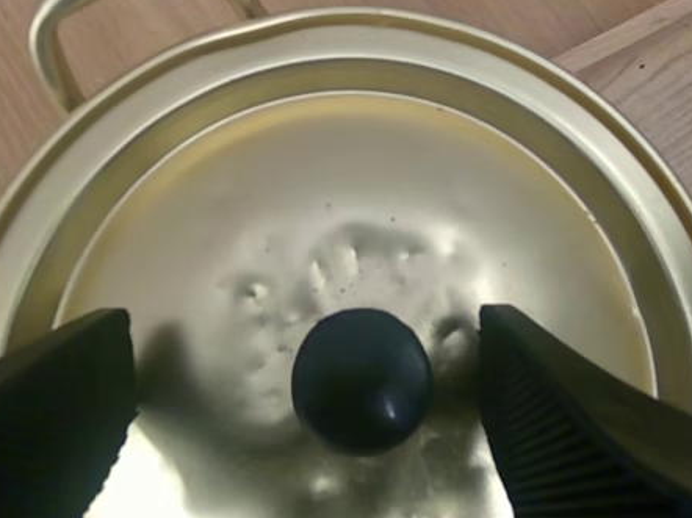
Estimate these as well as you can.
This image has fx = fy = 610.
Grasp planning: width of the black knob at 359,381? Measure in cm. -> 2.4 cm
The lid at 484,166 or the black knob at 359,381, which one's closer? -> the black knob
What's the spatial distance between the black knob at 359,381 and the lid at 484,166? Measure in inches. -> 2.5 in
